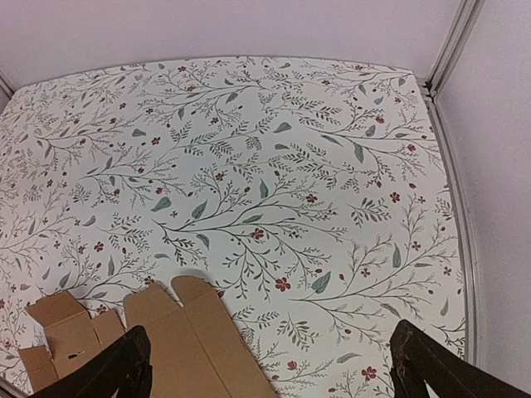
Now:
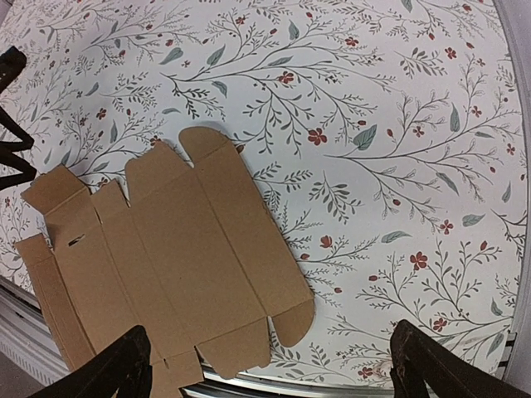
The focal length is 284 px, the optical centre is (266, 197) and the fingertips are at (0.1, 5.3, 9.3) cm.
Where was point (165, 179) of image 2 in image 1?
[159, 315]
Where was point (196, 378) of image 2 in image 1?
out of view
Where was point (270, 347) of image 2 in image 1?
out of view
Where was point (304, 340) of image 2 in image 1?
out of view
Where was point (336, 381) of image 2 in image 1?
out of view
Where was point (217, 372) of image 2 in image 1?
out of view
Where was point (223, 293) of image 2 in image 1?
out of view
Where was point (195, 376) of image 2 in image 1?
out of view
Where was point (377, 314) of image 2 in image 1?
out of view
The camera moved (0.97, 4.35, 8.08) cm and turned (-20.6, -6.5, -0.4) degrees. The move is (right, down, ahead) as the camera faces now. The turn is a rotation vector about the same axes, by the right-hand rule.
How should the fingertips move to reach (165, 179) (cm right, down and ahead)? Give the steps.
In image 1: (159, 315)
Lens distortion: too large to triangulate
Estimated depth ≈ 29.5 cm
Right of the camera ≈ -11.0 cm
Down from the camera ≈ -1.9 cm
From the fingertips = (right, down, depth) − fingertips = (-11.0, -1.9, 29.5) − (0.1, 5.3, 9.3) = (-11.1, -7.2, 20.2) cm
Between the fingers? no
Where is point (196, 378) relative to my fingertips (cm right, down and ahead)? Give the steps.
In image 1: out of view, so can't triangulate
Estimated depth ≈ 26.1 cm
Right of the camera ≈ -7.8 cm
Down from the camera ≈ 19.9 cm
From the fingertips = (right, down, depth) − fingertips = (-7.8, 19.9, 26.1) − (0.1, 5.3, 9.3) = (-7.9, 14.6, 16.8) cm
Between the fingers? no
